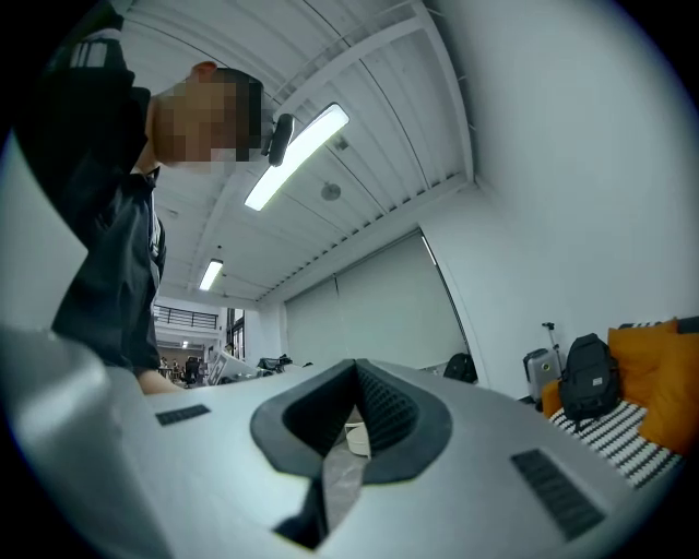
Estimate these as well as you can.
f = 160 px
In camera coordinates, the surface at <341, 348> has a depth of 2.67 m.
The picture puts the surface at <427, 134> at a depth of 1.36 m.
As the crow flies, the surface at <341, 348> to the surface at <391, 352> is 0.91 m.
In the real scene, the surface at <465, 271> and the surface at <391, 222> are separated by 1.23 m, point to point.
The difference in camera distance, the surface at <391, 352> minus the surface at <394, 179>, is 0.31 m.
